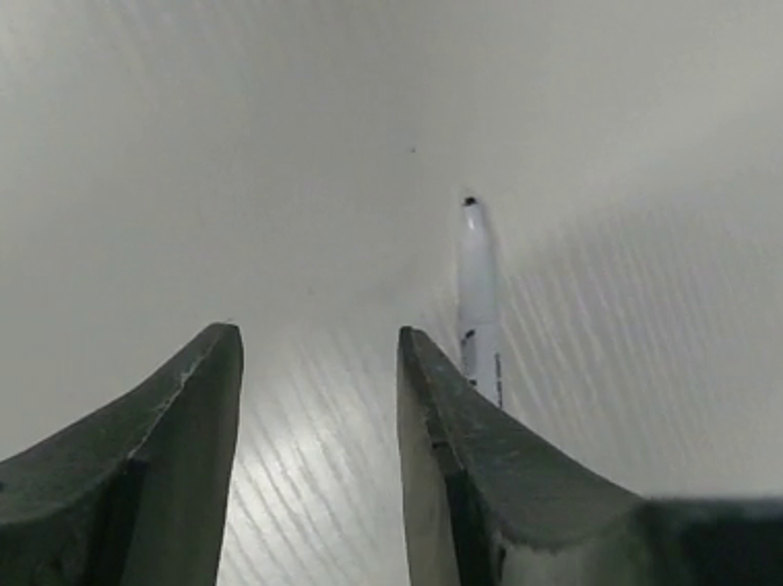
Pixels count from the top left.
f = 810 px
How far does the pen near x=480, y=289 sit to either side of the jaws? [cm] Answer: 3.1 cm right
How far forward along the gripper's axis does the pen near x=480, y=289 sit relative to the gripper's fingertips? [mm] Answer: 43 mm
